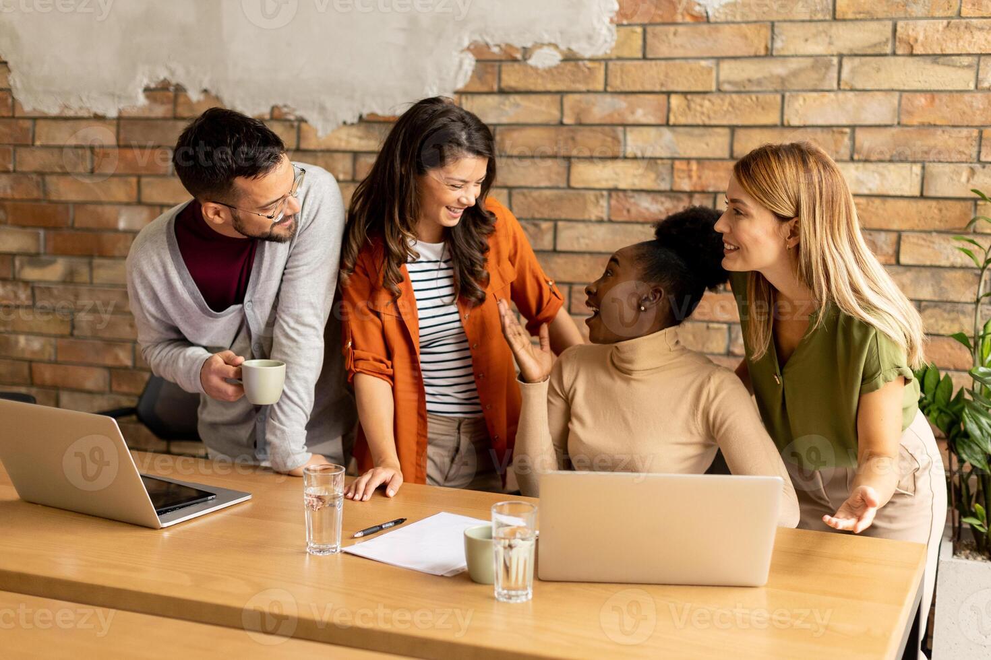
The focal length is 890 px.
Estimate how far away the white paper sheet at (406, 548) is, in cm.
135.7
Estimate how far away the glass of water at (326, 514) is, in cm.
133.6
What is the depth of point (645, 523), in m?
1.191
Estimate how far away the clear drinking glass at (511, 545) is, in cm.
116.6
